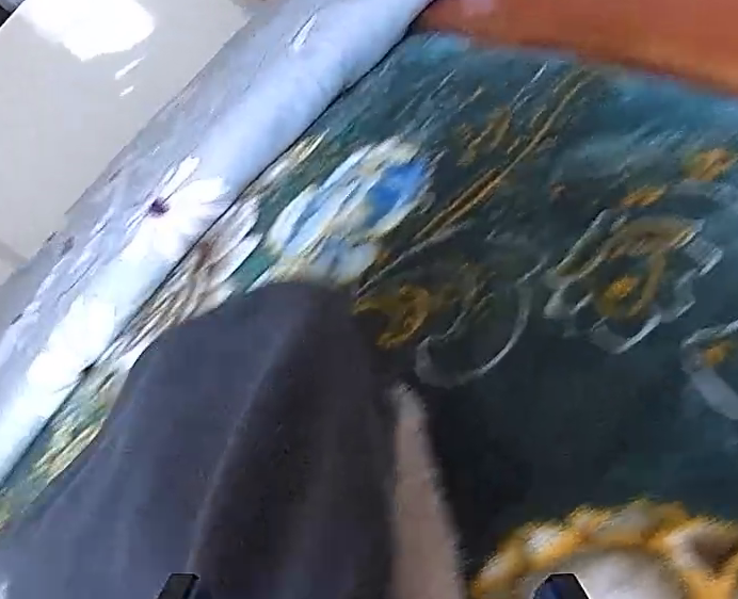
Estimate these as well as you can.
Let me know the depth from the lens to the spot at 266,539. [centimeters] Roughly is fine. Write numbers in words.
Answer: fifteen centimetres
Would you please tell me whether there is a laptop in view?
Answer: No, there is no laptop in view.
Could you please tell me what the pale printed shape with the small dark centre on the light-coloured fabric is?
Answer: A white flower
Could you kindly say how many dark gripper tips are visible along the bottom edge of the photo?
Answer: There are two dark gripper tips along the bottom edge.
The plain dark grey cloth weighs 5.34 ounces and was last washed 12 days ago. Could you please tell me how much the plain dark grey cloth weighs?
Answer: 5.34 ounces
